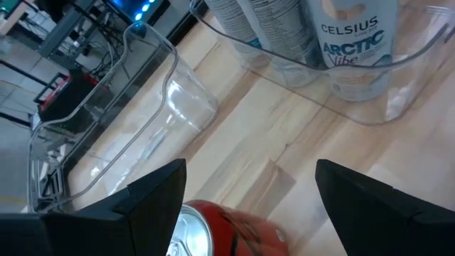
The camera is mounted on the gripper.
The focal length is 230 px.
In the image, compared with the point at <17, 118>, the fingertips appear lower.
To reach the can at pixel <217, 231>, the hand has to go left.
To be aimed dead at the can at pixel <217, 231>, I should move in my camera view down.
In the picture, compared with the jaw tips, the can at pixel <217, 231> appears lower.
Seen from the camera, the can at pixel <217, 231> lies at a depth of 14 centimetres.
